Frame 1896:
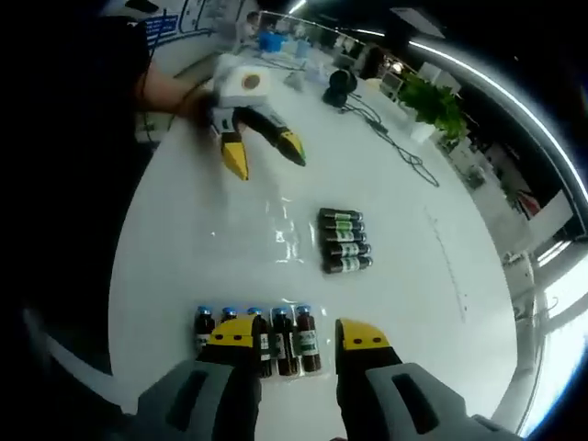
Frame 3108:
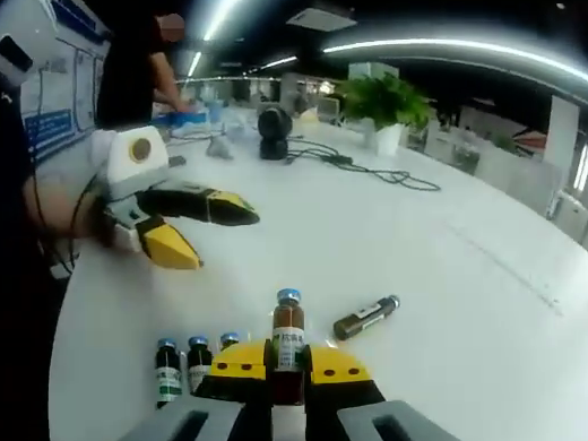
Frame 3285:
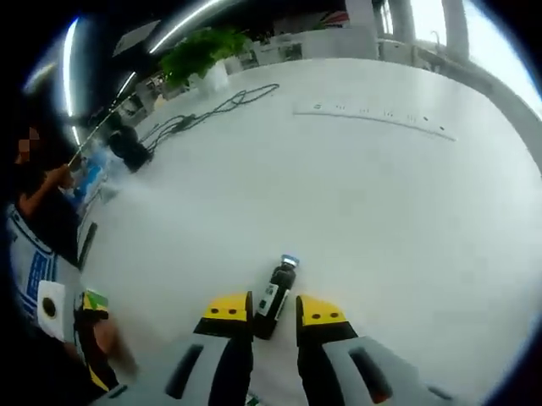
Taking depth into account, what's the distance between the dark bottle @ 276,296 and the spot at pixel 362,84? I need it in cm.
45.2 cm
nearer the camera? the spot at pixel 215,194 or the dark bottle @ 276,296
the dark bottle @ 276,296
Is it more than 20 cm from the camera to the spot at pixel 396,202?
no
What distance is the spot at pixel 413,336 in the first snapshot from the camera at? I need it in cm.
22.1 cm
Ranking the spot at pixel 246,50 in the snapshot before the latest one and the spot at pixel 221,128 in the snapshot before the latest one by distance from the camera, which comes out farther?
the spot at pixel 246,50 in the snapshot before the latest one
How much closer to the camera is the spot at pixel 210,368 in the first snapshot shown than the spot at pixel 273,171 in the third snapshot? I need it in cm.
15.9 cm
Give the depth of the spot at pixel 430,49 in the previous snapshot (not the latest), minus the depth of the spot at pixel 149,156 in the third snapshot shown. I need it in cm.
228.1 cm
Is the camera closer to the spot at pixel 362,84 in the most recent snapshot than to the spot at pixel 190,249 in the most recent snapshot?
no
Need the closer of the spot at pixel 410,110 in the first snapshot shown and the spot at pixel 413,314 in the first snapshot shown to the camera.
the spot at pixel 413,314 in the first snapshot shown
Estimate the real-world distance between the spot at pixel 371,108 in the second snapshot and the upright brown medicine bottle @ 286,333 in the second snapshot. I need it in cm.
78.8 cm
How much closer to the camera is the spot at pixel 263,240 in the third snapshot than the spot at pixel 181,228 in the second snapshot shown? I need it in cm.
14.0 cm
